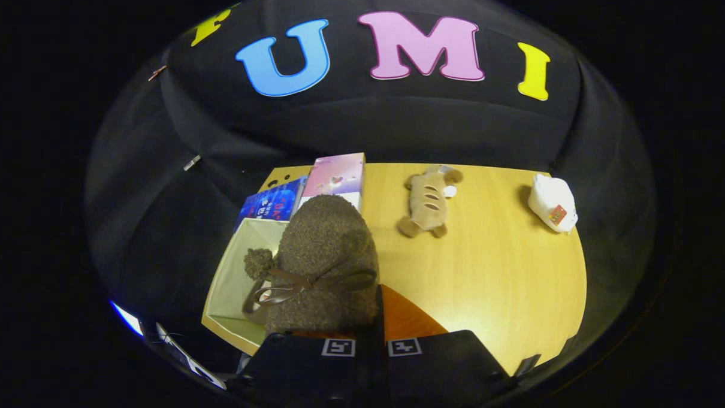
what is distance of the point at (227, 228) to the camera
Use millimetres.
Depth: 938 mm.

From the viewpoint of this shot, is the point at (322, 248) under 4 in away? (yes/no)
no

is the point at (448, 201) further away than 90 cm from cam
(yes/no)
no

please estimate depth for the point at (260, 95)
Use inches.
The point at (260, 95) sits about 21.8 in away.

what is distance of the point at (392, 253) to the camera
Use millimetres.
Its depth is about 461 mm.

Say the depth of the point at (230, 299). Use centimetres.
The point at (230, 299) sits about 33.5 cm away.

